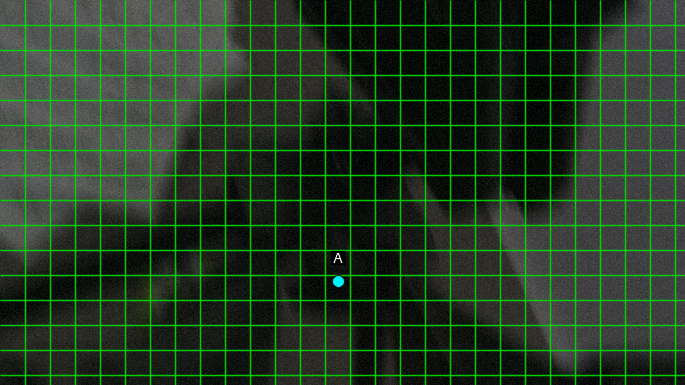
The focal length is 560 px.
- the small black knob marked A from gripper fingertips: 0.003 meters
